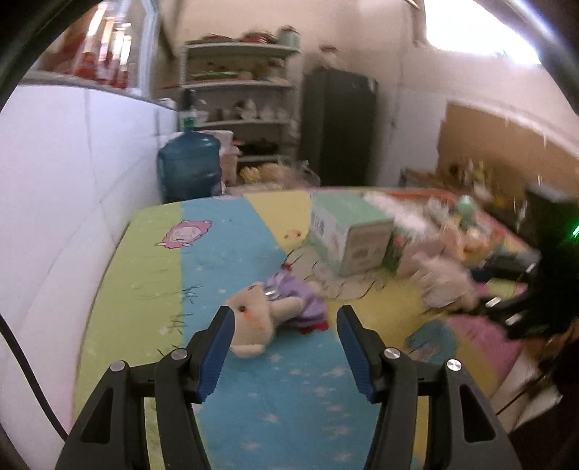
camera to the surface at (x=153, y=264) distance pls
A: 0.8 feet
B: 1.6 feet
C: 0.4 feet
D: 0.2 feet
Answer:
A
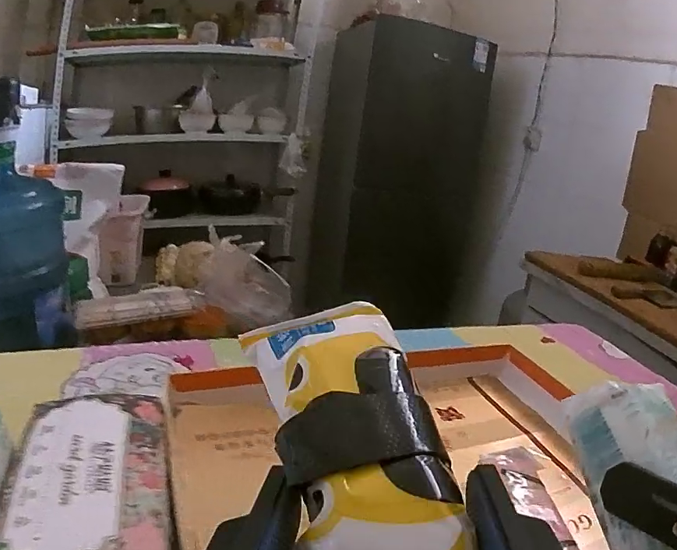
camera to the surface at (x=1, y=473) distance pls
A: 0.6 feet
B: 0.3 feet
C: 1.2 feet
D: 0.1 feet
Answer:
A
